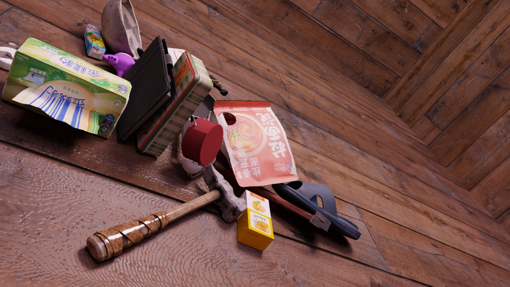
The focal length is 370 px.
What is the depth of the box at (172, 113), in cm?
74.7
